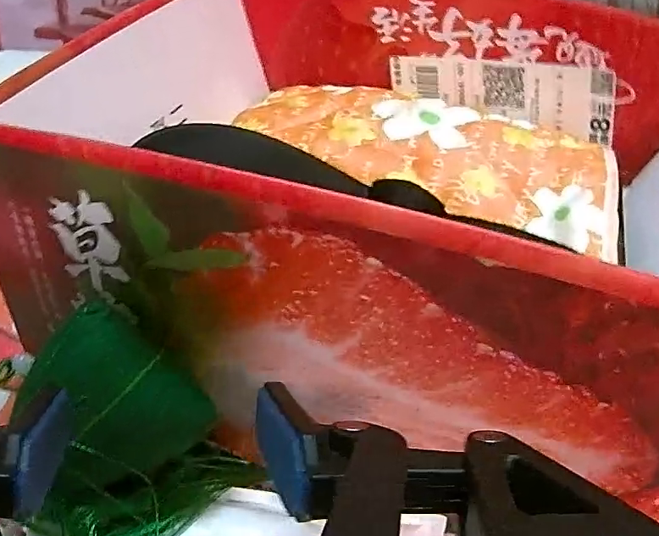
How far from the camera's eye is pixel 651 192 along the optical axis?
0.306 metres

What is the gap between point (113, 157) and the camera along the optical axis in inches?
6.39

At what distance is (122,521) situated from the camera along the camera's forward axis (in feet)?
0.626

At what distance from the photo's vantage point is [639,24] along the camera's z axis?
285 millimetres

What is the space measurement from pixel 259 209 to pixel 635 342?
0.319 feet

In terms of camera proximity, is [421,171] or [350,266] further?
[421,171]

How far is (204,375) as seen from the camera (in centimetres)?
20.7

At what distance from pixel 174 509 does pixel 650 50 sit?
0.309 metres

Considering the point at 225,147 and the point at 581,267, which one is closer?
the point at 581,267

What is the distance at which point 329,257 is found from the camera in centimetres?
15.5

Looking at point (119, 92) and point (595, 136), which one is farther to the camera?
point (595, 136)

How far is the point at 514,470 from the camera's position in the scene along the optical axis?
0.088 m

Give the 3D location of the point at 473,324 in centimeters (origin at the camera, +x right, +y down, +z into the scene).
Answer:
(3.5, 1.3, 15.1)

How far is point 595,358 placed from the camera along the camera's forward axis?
143 mm

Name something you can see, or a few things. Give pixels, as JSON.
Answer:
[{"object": "green tasselled ornament", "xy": [121, 402]}]

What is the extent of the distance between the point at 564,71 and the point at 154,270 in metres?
0.248

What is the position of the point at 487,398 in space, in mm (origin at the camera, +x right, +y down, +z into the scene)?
(43, 34, 164)

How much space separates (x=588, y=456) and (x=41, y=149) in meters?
0.182
